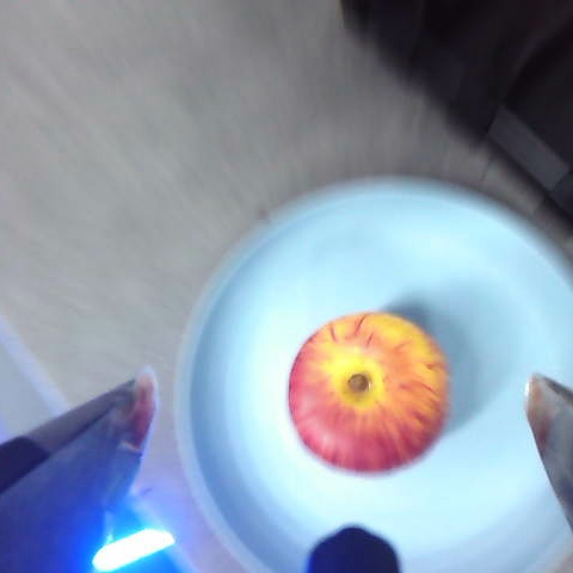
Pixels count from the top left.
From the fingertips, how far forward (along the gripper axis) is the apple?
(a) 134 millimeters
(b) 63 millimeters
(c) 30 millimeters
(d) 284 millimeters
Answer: b
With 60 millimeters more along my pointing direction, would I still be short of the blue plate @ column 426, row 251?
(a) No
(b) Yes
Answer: b
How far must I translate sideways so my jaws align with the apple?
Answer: 9 millimeters to the right.
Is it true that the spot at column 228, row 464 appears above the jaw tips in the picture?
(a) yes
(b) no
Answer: b
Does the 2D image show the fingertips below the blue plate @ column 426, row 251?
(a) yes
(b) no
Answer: a
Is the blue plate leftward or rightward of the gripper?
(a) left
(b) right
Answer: b
